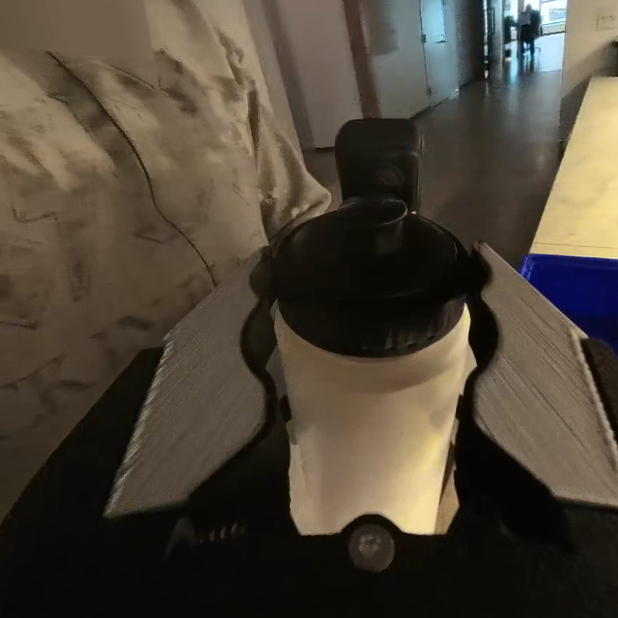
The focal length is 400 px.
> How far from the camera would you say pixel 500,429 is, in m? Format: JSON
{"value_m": 0.07}
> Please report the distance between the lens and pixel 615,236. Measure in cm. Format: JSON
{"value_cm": 77}
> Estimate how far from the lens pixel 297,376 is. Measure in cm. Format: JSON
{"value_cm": 14}
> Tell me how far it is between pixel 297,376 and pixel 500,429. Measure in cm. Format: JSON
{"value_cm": 9}
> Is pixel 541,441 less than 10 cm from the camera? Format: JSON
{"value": true}
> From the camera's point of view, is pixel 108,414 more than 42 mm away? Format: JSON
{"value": true}
